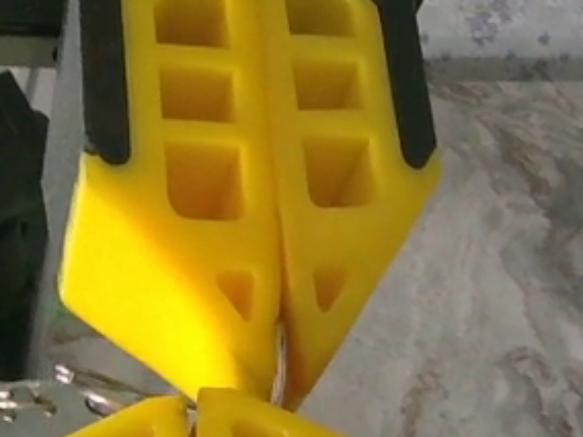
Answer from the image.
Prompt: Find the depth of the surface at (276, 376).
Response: Around 102 millimetres.

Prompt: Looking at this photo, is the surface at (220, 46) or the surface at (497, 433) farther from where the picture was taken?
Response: The surface at (497, 433).

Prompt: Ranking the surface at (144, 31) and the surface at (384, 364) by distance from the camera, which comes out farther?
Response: The surface at (384, 364).

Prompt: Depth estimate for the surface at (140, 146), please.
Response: Around 99 millimetres.

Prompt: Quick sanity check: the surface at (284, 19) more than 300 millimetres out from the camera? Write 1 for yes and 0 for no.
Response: 0

